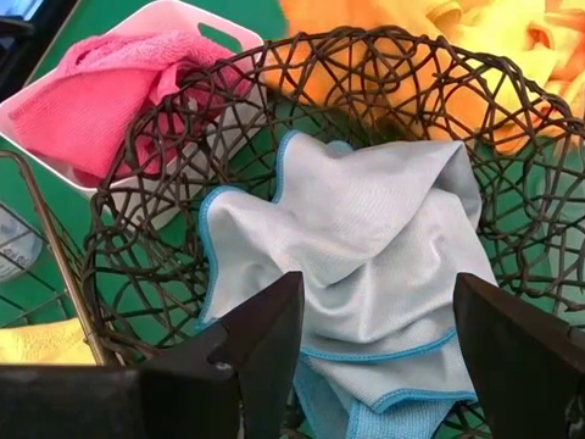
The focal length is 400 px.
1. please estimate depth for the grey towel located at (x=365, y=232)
The grey towel located at (x=365, y=232) sits about 238 millimeters away.
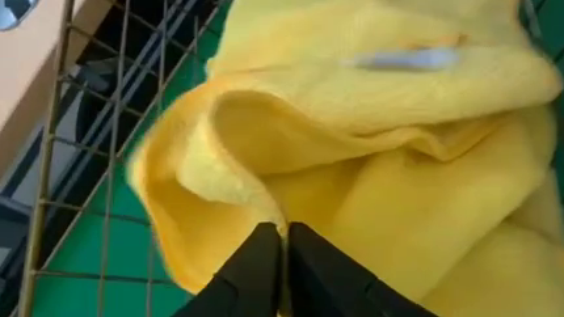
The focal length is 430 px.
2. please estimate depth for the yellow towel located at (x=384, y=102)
The yellow towel located at (x=384, y=102) sits about 126 millimeters away.
